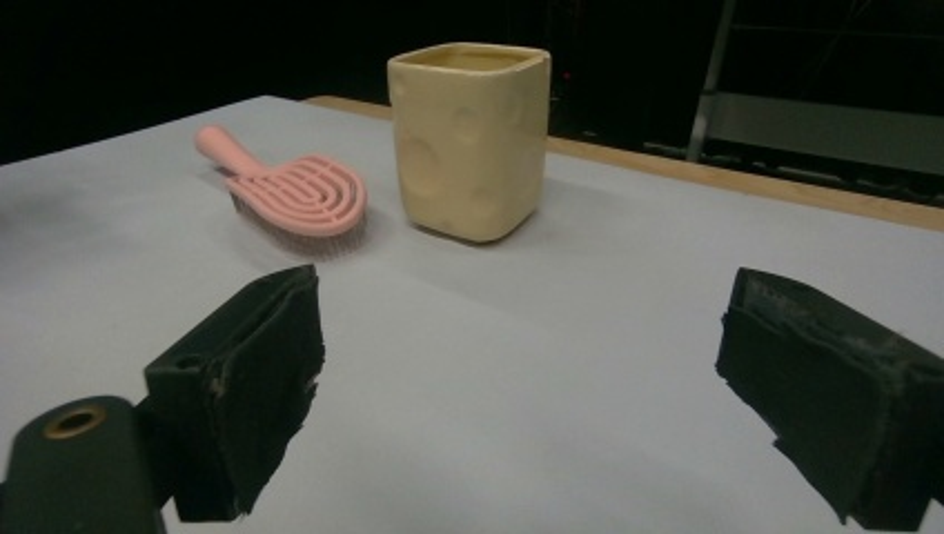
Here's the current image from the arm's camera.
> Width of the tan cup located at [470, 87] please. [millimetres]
Approximately 95 mm.
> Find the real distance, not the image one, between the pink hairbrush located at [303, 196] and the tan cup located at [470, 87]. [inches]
Approximately 5 in.
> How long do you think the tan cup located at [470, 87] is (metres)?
Approximately 0.14 m.
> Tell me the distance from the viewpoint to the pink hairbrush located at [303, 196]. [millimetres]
Approximately 319 mm.
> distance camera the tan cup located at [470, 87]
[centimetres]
Approximately 26 cm.
